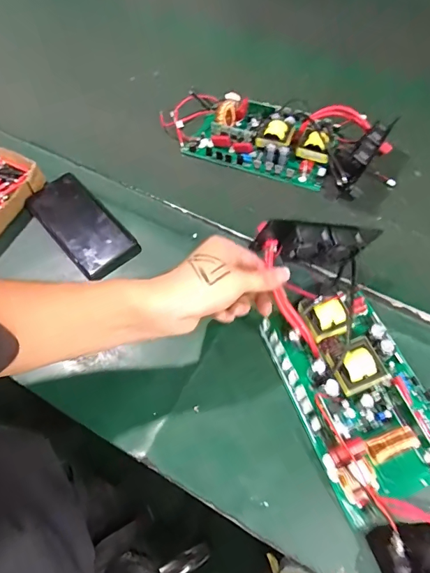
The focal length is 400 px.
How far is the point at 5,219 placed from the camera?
1.733 feet

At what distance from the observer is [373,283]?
0.475 meters

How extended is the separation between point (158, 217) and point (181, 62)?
1.442 m

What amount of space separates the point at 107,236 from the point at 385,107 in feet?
1.890

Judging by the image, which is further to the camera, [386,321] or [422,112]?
[422,112]

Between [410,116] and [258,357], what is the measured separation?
58.7cm

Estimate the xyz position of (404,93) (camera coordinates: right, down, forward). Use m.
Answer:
(0.340, -0.346, 0.721)

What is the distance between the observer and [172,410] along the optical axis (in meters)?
0.413

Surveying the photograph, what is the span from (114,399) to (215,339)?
0.126 metres

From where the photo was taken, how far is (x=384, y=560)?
332 millimetres

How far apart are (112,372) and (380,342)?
28.6cm

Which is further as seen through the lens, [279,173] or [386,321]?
[279,173]

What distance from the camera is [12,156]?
1.868 ft

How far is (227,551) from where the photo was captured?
0.953 metres

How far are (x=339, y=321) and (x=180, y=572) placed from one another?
0.777m

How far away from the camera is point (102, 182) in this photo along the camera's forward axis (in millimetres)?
580

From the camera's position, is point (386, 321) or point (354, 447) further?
point (386, 321)

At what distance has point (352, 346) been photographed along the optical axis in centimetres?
41.0

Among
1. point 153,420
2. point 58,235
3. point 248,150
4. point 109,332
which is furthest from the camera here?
point 248,150

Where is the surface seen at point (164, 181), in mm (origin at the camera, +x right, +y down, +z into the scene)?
(-86, -179, 686)

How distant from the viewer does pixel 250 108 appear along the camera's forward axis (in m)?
0.625

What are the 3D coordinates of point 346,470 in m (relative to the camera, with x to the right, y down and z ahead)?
(0.116, 0.163, 0.355)

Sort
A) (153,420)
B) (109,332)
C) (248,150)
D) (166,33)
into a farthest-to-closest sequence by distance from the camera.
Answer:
(166,33)
(248,150)
(153,420)
(109,332)
